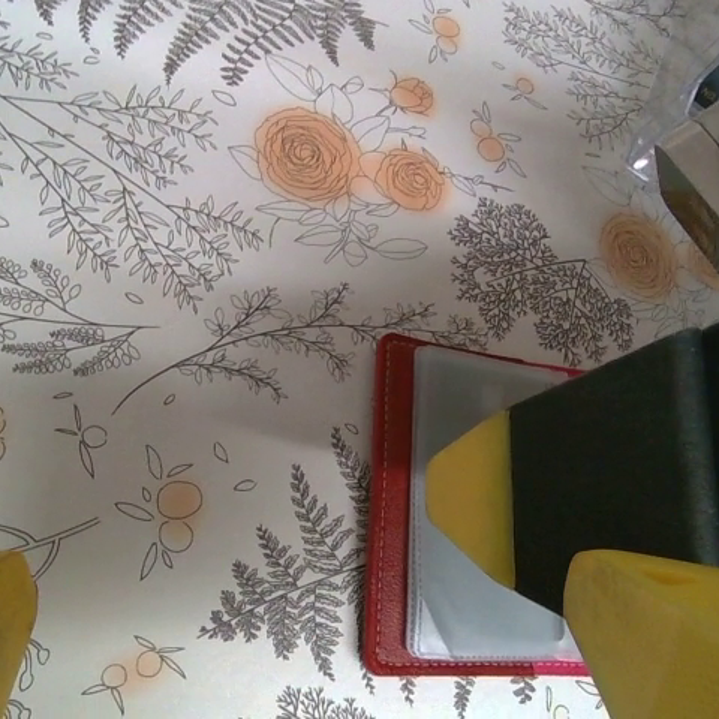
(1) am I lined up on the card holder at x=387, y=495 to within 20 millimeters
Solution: no
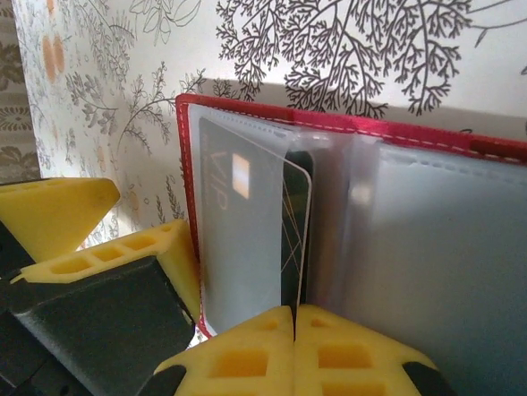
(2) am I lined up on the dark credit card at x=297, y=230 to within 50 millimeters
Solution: yes
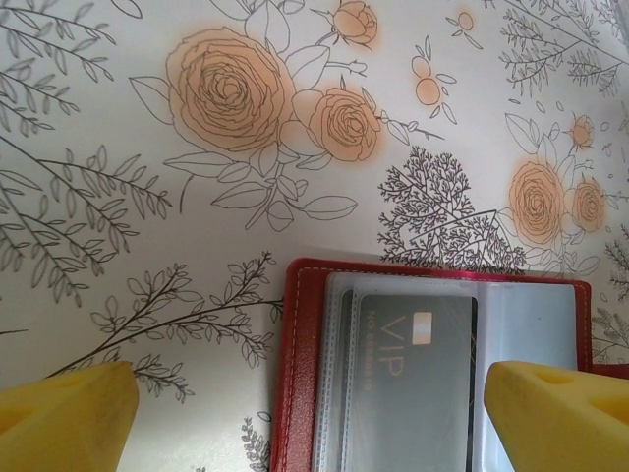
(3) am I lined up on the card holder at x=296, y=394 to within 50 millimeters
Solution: yes
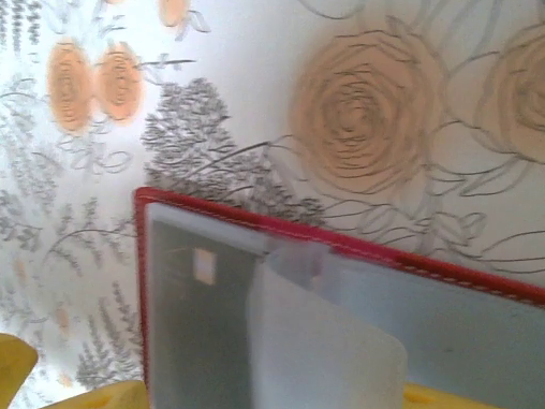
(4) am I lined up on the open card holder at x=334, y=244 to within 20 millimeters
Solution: no
